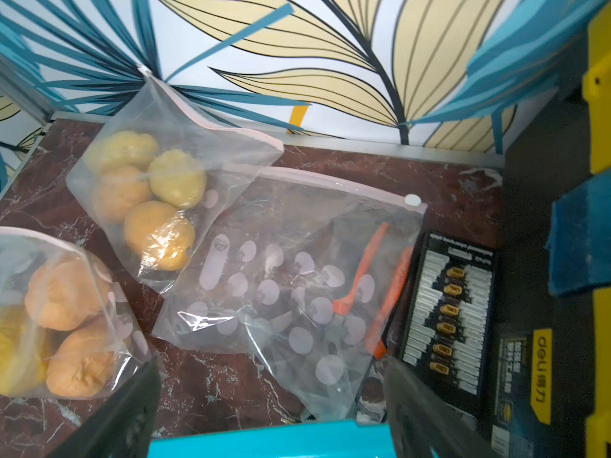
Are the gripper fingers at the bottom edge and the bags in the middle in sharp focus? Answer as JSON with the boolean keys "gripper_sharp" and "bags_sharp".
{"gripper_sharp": false, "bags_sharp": true}
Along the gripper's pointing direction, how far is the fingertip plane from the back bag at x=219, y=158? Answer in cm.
25.3 centimetres.
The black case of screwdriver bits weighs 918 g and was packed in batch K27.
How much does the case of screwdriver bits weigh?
The case of screwdriver bits weighs 918 g.
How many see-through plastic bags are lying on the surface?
There are three see-through plastic bags.
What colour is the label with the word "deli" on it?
The label is yellow.
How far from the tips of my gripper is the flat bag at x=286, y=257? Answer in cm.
20.8 centimetres.
